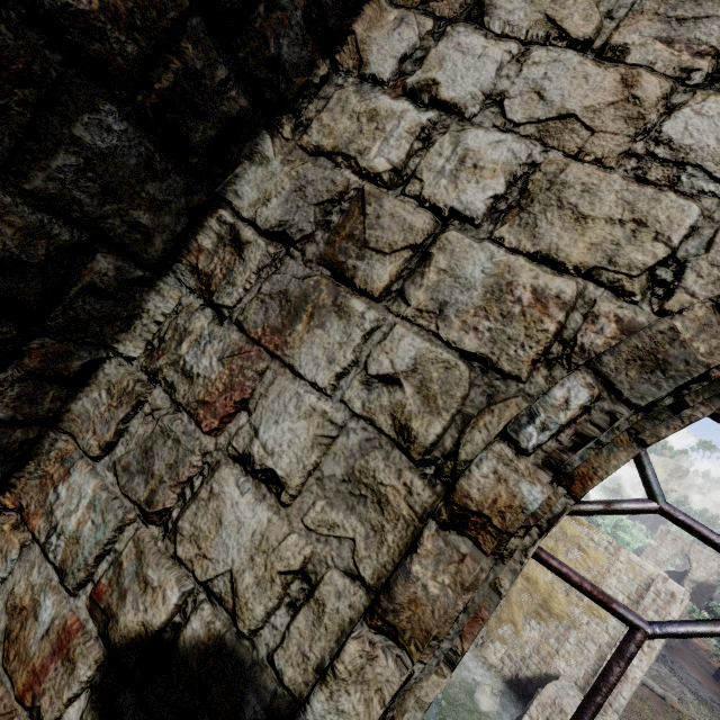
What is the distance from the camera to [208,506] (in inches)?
54.0

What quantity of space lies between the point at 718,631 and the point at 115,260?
2.38 m

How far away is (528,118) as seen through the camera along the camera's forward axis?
1383 mm

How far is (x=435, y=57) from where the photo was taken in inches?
61.4

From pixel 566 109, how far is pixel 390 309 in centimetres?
100

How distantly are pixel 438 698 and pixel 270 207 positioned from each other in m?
22.6

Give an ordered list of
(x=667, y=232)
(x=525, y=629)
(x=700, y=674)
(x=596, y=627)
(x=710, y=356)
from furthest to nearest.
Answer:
(x=700, y=674), (x=525, y=629), (x=596, y=627), (x=667, y=232), (x=710, y=356)

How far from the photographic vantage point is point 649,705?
20141 mm

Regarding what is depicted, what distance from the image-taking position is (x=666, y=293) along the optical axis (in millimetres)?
1128

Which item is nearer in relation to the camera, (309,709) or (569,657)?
(309,709)

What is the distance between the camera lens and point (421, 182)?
4.73 feet

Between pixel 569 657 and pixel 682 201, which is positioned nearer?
pixel 682 201

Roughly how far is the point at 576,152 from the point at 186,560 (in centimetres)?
208

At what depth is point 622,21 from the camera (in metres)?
1.37

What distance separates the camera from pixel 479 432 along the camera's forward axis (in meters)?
1.18

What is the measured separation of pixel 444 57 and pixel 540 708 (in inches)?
911

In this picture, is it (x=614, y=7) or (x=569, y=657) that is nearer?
(x=614, y=7)

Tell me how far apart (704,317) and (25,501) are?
8.71ft

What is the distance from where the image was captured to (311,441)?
1.32 metres

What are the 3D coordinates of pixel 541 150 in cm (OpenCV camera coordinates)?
(68, -78, 134)

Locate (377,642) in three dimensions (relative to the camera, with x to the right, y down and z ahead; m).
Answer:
(0.05, 0.84, 1.07)

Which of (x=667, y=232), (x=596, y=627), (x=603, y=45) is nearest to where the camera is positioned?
(x=667, y=232)

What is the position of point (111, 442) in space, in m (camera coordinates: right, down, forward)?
(-1.07, 0.36, 1.55)
